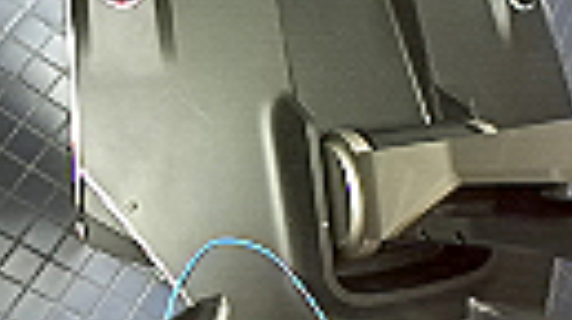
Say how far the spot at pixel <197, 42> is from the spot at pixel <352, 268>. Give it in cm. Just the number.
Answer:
31.4
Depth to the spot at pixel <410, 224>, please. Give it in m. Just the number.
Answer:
0.327
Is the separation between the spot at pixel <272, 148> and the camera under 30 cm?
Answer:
no
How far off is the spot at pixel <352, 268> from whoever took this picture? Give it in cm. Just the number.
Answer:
46.7
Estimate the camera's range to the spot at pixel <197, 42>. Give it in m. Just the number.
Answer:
0.441
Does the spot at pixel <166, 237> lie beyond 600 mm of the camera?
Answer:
no
